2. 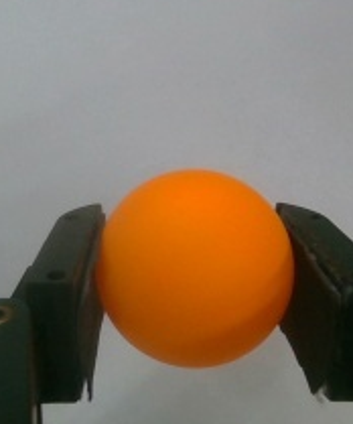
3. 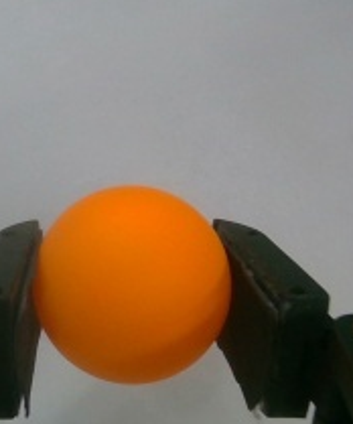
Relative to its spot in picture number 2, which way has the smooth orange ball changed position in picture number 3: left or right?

Left

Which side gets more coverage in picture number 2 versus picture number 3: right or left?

Left

